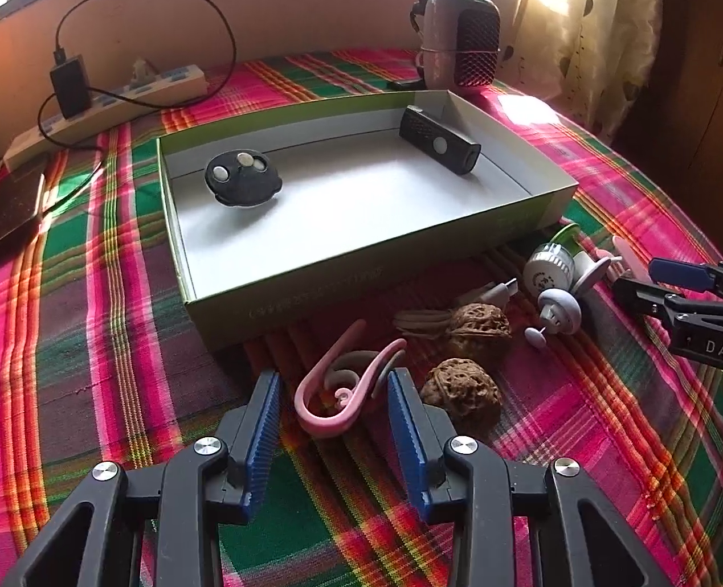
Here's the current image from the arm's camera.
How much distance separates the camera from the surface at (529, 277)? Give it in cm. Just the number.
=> 17
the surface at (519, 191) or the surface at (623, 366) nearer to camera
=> surface at (623, 366)
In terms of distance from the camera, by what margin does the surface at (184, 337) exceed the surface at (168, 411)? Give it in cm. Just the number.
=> 2
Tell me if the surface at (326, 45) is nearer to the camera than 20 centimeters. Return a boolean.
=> false
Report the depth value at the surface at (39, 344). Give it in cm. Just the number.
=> 12
